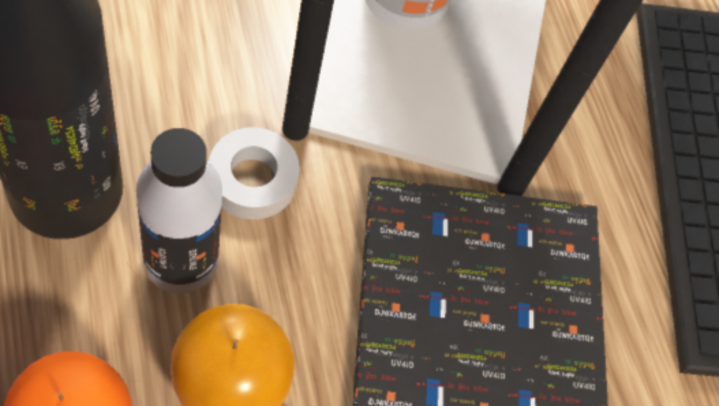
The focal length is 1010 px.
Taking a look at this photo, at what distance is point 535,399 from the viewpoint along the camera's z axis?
0.640 m

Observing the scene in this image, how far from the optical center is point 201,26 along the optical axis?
75.0 centimetres

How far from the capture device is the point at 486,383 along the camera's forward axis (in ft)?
2.100

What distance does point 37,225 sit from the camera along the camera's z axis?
2.109 feet

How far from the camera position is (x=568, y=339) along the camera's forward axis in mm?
662

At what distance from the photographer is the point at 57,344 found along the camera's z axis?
0.626 meters

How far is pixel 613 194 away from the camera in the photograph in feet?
2.412

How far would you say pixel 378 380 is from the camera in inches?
24.83
